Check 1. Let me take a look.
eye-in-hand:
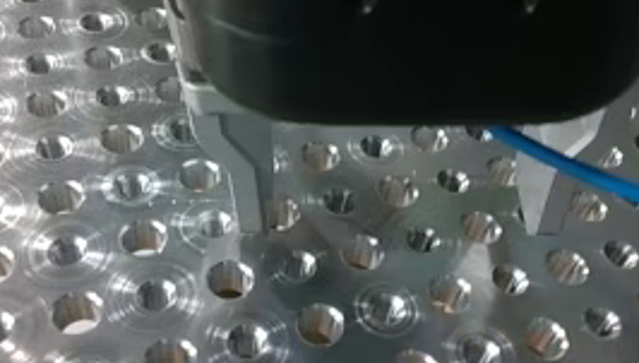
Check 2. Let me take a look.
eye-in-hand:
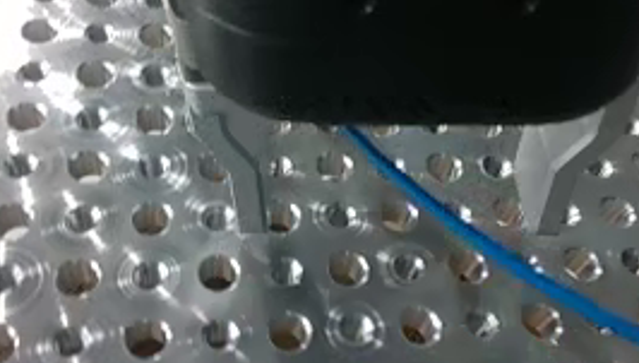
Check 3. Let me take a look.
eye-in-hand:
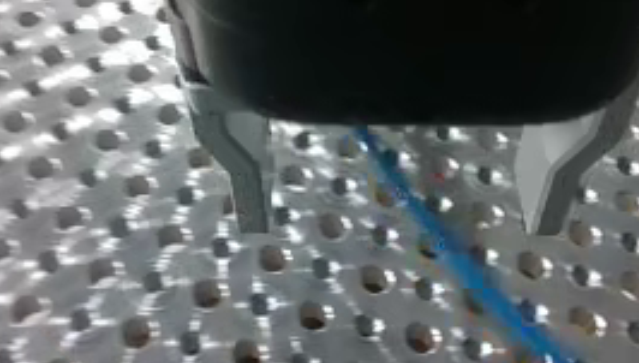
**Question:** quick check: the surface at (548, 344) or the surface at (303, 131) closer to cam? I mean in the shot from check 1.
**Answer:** the surface at (548, 344)

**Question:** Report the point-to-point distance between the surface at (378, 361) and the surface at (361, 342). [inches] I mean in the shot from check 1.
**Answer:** 0.2 inches

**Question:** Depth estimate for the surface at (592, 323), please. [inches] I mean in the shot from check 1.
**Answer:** 5.9 inches

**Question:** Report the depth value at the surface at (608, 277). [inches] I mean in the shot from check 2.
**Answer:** 6.8 inches

